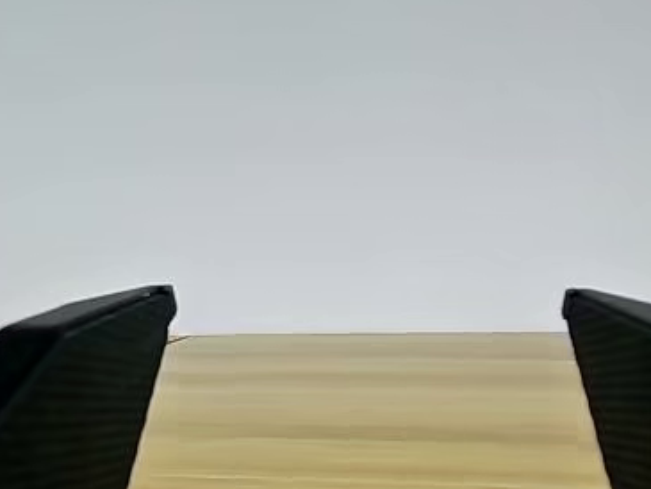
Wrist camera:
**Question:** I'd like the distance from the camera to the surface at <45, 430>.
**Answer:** Roughly 6.4 cm.

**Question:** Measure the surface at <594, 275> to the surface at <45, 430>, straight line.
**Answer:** Approximately 62.6 cm.

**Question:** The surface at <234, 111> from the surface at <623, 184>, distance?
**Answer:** roughly 44.3 cm

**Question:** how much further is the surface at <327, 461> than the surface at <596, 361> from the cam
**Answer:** 28.5 cm, approximately.

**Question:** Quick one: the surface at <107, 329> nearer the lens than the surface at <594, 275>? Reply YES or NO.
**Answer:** YES.

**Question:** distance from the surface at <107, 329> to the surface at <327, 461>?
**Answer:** Roughly 32.5 cm in a straight line.

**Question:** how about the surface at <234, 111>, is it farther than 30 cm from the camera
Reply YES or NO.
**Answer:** YES.

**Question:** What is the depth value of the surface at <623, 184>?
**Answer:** 57.7 cm, roughly.

